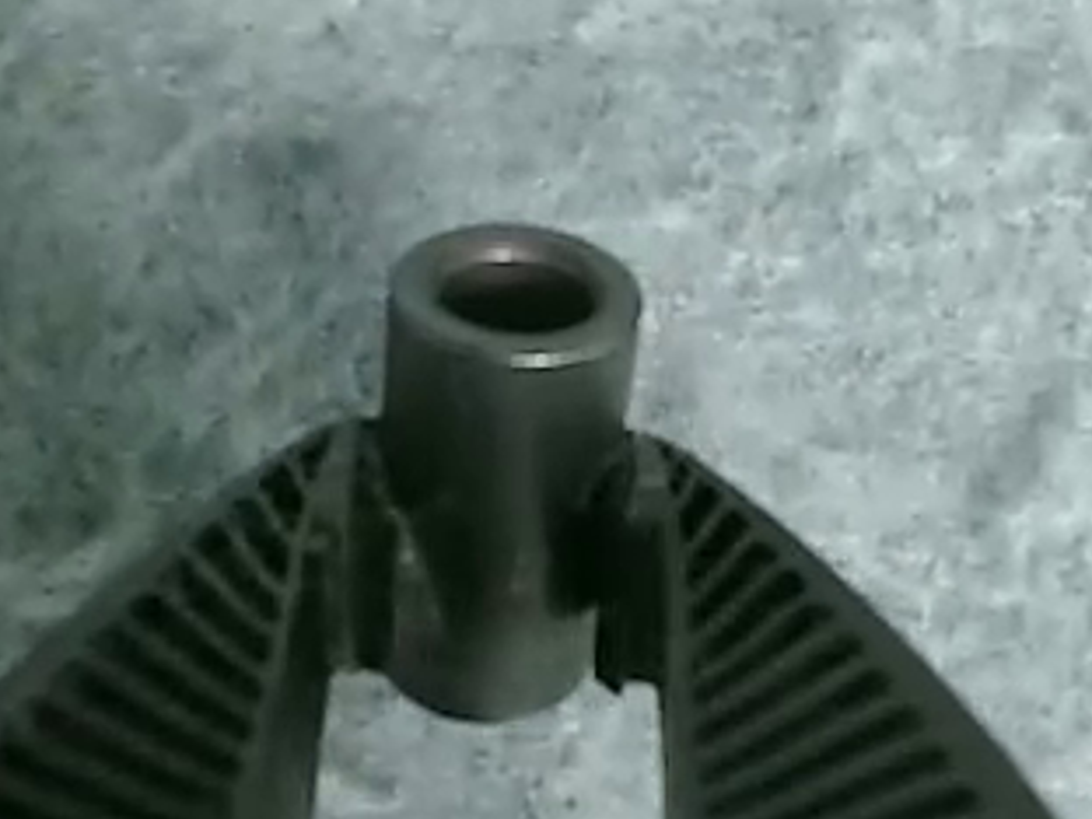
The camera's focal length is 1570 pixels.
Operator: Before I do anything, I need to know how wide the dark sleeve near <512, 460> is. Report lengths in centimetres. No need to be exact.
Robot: 2 cm
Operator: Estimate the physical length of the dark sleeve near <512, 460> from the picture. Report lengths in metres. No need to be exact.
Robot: 0.04 m
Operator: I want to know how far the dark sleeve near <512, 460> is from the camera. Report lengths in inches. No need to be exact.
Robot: 5 in
